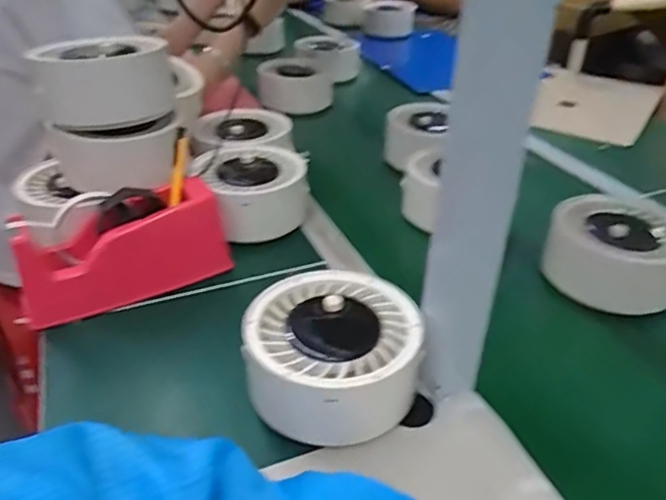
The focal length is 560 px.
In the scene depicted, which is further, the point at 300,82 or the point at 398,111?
the point at 300,82

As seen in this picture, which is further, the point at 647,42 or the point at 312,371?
the point at 647,42

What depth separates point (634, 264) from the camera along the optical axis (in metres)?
0.564

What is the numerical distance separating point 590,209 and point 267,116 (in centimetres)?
46.1

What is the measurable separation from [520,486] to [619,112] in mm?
1008

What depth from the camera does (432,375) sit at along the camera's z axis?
45.8 centimetres

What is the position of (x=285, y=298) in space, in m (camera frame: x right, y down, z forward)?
(-0.040, 0.041, 0.475)

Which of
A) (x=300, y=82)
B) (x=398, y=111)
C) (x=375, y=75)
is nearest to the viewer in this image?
(x=398, y=111)

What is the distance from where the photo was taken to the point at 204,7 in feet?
3.715

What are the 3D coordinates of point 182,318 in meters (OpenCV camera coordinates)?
(-0.162, 0.073, 0.600)

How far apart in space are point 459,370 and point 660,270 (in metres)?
0.257

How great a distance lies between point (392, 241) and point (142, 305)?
398mm

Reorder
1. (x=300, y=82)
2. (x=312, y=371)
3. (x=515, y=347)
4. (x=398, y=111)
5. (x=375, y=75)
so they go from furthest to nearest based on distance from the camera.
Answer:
(x=375, y=75)
(x=300, y=82)
(x=398, y=111)
(x=515, y=347)
(x=312, y=371)

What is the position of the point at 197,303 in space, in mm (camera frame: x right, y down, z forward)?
(-145, 58, 599)

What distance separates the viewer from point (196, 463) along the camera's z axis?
30.6 centimetres

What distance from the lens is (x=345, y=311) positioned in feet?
1.515

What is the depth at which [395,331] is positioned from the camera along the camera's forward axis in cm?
44.9

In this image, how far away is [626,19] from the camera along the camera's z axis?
1386 mm

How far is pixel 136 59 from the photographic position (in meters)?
0.586

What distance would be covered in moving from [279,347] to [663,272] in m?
0.399

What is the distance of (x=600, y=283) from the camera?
1.901 feet

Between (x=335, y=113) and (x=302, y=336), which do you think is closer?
(x=302, y=336)

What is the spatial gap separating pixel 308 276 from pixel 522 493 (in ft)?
0.787
